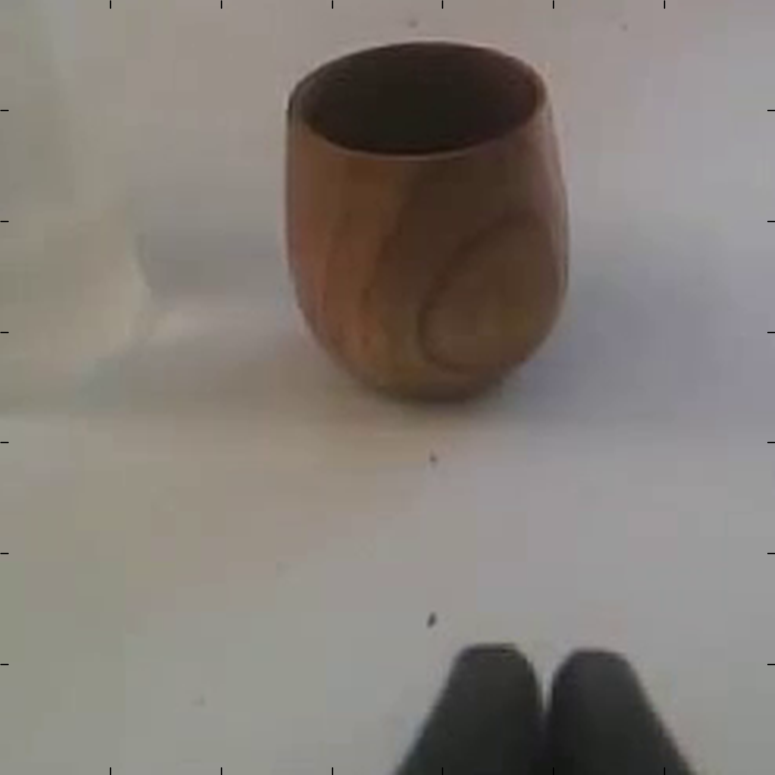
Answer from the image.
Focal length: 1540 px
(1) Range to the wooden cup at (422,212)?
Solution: 410 mm
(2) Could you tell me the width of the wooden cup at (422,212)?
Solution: 79 mm
